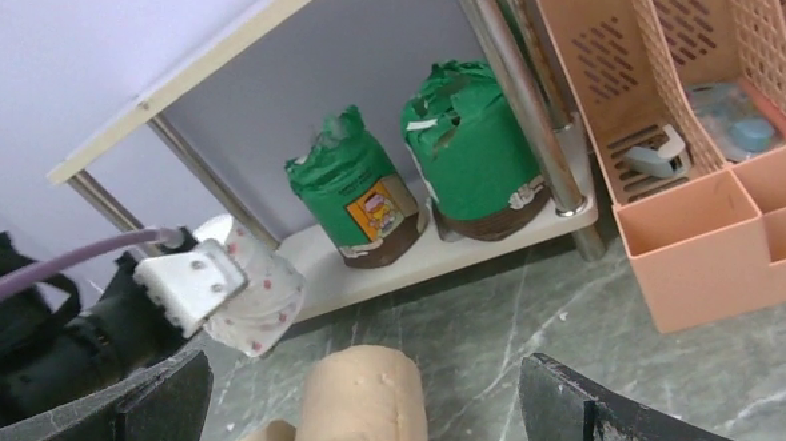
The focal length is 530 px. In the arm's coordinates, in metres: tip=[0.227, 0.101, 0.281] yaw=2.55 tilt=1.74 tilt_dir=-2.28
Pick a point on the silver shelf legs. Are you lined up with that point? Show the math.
Silver shelf legs: pixel (514, 77)
Spot straight below the gripper: below the picture
Offset right in the picture ~ 0.082 m
Offset up in the picture ~ 0.321 m
Picture right, in the arm's axes = (cos(yaw), sin(yaw)) = (cos(2.55), sin(2.55)) = (-0.830, 0.558)
Picture up, in the arm's axes = (-sin(yaw), cos(yaw)) = (-0.558, -0.830)
Move = offset right * picture right + offset up * picture up = 0.082 * (-0.830, 0.558) + 0.321 * (-0.558, -0.830) = (-0.247, -0.221) m
New position = tip + move = (0.227, 0.101) + (-0.247, -0.221) = (-0.020, -0.120) m
Distance to move = sqrt((-0.247)**2 + (-0.221)**2) = 0.331 m
Lined up (within 0.02 m)? 0.331 >= 0.02, so no
